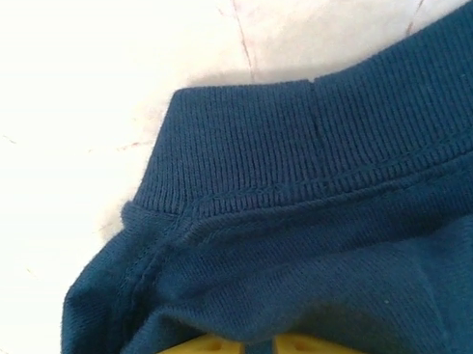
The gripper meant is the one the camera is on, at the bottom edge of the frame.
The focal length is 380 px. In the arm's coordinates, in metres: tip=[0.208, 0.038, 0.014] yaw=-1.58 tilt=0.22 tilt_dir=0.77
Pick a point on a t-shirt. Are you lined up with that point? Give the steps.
T-shirt: pixel (375, 206)
Going straight down, the gripper lands at: (258, 346)
Gap right in the picture ~ 0.025 m
Gap up in the picture ~ 0.038 m
Picture right, in the arm's axes = (cos(yaw), sin(yaw)) = (cos(-1.58), sin(-1.58)) = (-0.009, -1.000)
Picture up, in the arm's axes = (-sin(yaw), cos(yaw)) = (1.000, -0.009)
Move = gap right * picture right + gap up * picture up = 0.025 * (-0.009, -1.000) + 0.038 * (1.000, -0.009) = (0.038, -0.025) m
Target = tip + move = (0.208, 0.038) + (0.038, -0.025) = (0.246, 0.013) m
Length of the move = sqrt(0.038**2 + (-0.025)**2) = 0.045 m
Lined up (within 0.02 m)? 0.045 >= 0.02, so no
